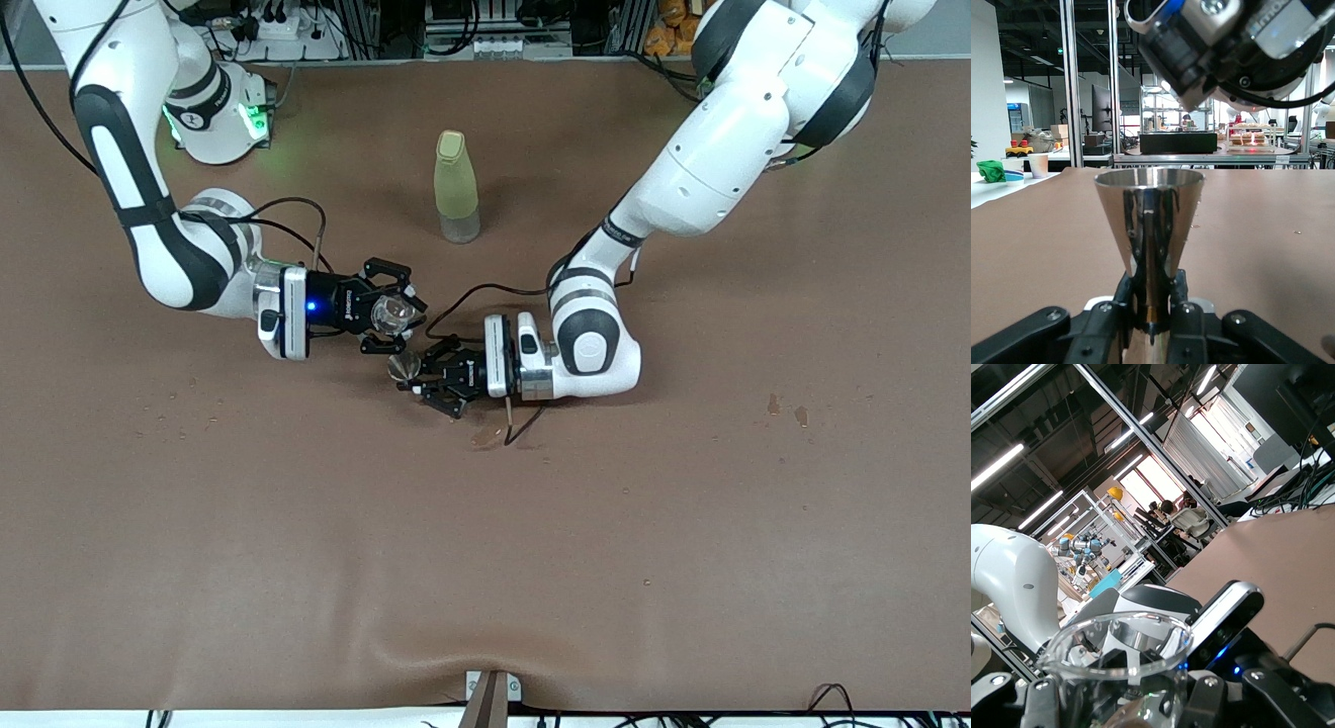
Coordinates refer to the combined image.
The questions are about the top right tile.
**Question:** Between the surface at (1173, 346) and the cone cup at (1148, 216), what's the distance, in inches? Tell me briefly.
**Answer:** It comes to 1.7 in.

**Question:** How much deeper does the surface at (1290, 163) sit in the image than the cone cup at (1148, 216), in inches? Tell me briefly.
**Answer:** Depth difference is 63.8 in.

**Question:** Could you estimate how far the surface at (1180, 99) is from the camera, in inches? Tell me briefly.
**Answer:** Depth: 9.1 in.

**Question:** how far away is the surface at (1173, 346) from the camera in this shot
Measure in inches. Tell me briefly.
**Answer:** Around 3.5 in.

**Question:** distance camera the surface at (1264, 35)
Measure in inches. Tell me briefly.
**Answer:** Its depth is about 7.4 in.

**Question:** Distance from the surface at (1180, 99) to the surface at (1264, 35), in inches? Tell me briefly.
**Answer:** They're about 2.9 in apart.

**Question:** Relative to the camera, is the surface at (1076, 224) nearer than the surface at (1236, 55)? Write 1 for yes and 0 for no.
**Answer:** 0

